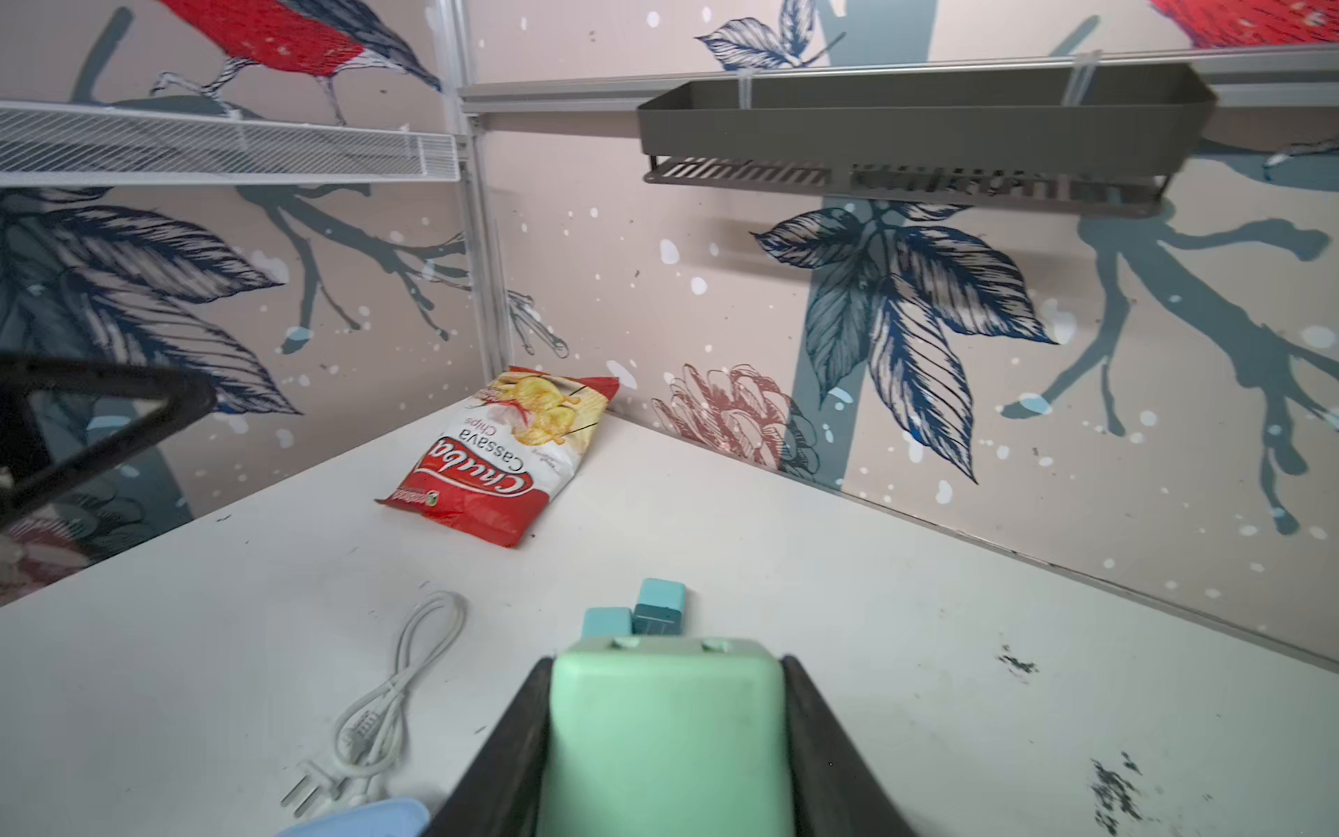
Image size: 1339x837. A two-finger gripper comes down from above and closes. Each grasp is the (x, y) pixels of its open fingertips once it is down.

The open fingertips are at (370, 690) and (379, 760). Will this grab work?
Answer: No

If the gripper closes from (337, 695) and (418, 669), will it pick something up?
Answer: No

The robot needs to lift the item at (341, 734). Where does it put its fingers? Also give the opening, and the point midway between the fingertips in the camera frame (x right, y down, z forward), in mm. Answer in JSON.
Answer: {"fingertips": [[319, 739], [431, 732]], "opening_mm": 74, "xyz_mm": [-202, 210, 324]}

